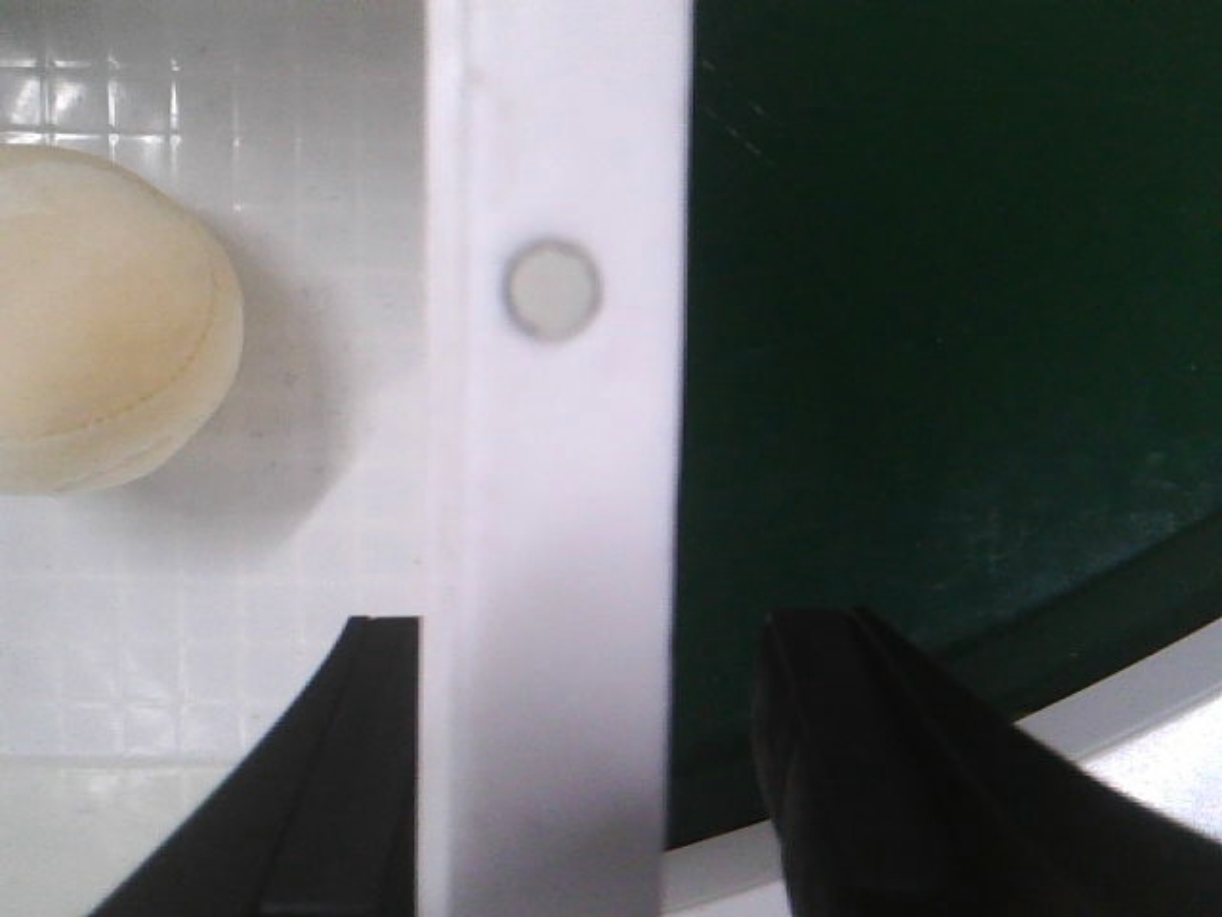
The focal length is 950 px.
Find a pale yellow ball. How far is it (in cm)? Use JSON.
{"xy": [104, 325], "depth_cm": 21.1}
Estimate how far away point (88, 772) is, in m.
0.286
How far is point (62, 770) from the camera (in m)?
0.286
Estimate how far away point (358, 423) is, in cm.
27.9
